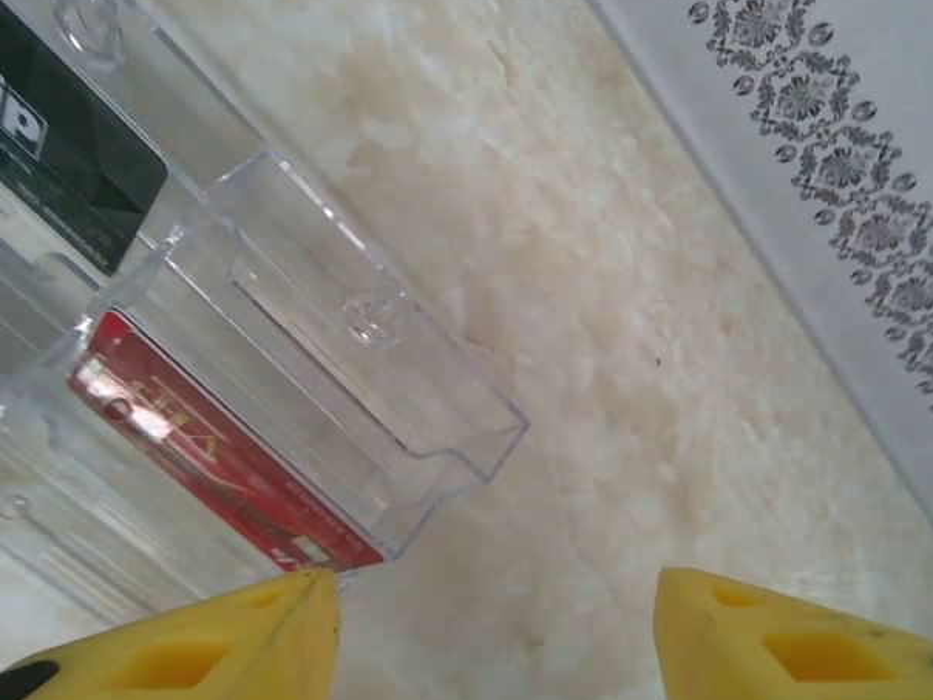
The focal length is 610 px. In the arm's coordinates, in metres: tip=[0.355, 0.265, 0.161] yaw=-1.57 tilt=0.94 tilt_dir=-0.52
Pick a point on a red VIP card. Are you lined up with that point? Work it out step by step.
Red VIP card: at (125, 377)
Where the gripper would land if lowered straight down: (251, 585)
Error right in the picture ~ -0.052 m
Error up in the picture ~ 0.050 m
Picture right, in the arm's axes = (cos(yaw), sin(yaw)) = (cos(-1.57), sin(-1.57)) = (0.001, -1.000)
Picture up, in the arm's axes = (-sin(yaw), cos(yaw)) = (1.000, 0.001)
Move = error right * picture right + error up * picture up = -0.052 * (0.001, -1.000) + 0.050 * (1.000, 0.001) = (0.050, 0.052) m
New position = tip + move = (0.355, 0.265) + (0.050, 0.052) = (0.405, 0.317) m
Length of the move = sqrt(0.050**2 + 0.052**2) = 0.072 m
Lined up (within 0.02 m)? 0.072 >= 0.02, so no
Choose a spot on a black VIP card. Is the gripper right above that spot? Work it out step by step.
Black VIP card: at (78, 164)
Where the gripper would land if lowered straight down: (251, 585)
Error right in the picture ~ -0.070 m
Error up in the picture ~ 0.093 m
Picture right, in the arm's axes = (cos(yaw), sin(yaw)) = (cos(-1.57), sin(-1.57)) = (0.001, -1.000)
Picture up, in the arm's axes = (-sin(yaw), cos(yaw)) = (1.000, 0.001)
Move = error right * picture right + error up * picture up = -0.070 * (0.001, -1.000) + 0.093 * (1.000, 0.001) = (0.093, 0.070) m
New position = tip + move = (0.355, 0.265) + (0.093, 0.070) = (0.448, 0.335) m
Length of the move = sqrt(0.093**2 + 0.070**2) = 0.116 m
Lined up (within 0.02 m)? 0.116 >= 0.02, so no
